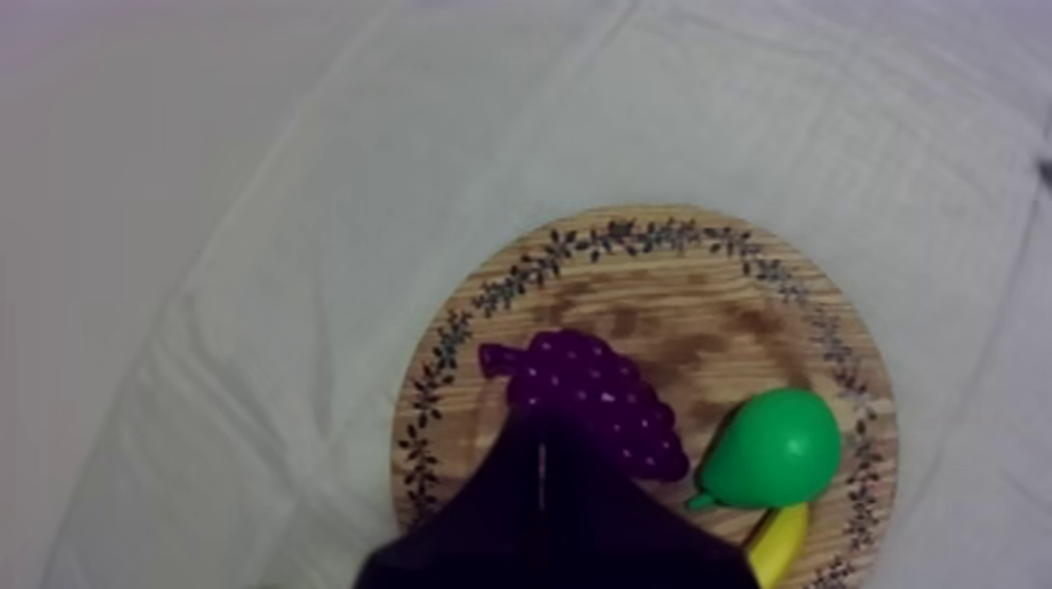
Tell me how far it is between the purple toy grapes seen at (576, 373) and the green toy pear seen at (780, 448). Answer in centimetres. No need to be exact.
Approx. 12 cm

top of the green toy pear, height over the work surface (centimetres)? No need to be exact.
Approx. 6 cm

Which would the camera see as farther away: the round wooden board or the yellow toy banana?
The round wooden board

